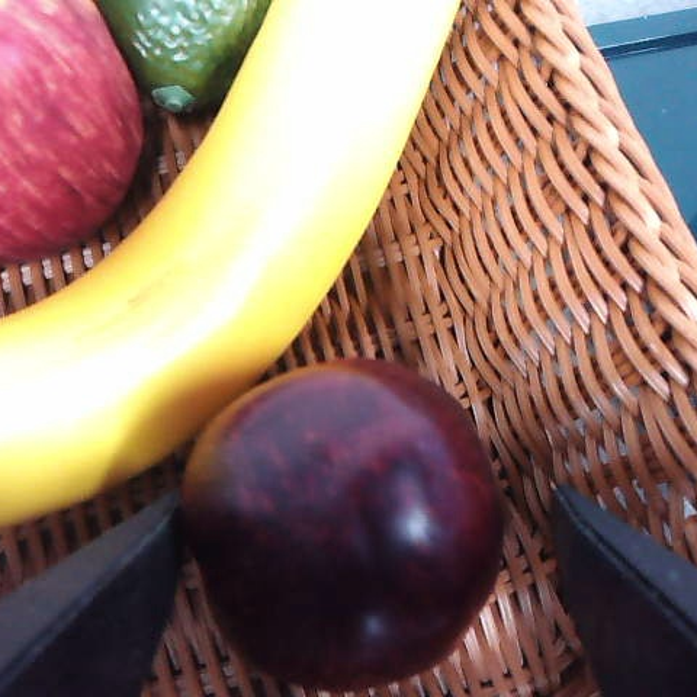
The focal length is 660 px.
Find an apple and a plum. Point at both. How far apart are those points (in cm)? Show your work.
Apple: pixel (13, 122), depth ≈ 12.5 cm
Plum: pixel (343, 524), depth ≈ 9.8 cm
Gap in the image plane ≈ 9.3 cm
Depth gap = 12.5 - 9.8 = 2.7 cm
Straight-line distance = sqrt(gap in the image plane^2 + depth gap^2) = sqrt(9.3^2 + 2.7^2) = 9.7 cm
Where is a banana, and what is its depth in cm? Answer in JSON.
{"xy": [173, 278], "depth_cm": 13.2}
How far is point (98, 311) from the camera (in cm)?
12.7
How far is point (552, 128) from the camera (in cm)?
14.7
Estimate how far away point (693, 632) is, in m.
0.077
